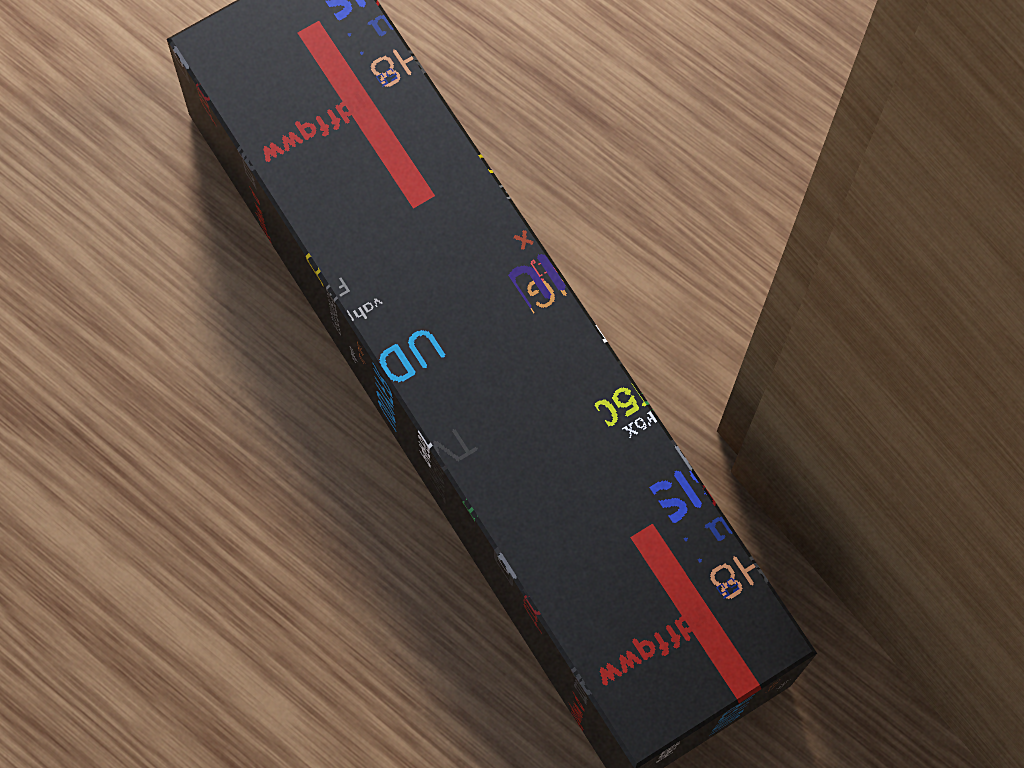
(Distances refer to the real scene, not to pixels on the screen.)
Query: Can you estimate how far the spot at pixel (476, 82) is from the spot at pixel (151, 632)?
Result: 143 millimeters
Query: Checking: how far is the spot at pixel (187, 299) from my camera right now?
Result: 498 millimeters
Query: Along the viewing direction, how far away is the spot at pixel (377, 180)?
Result: 463 millimeters
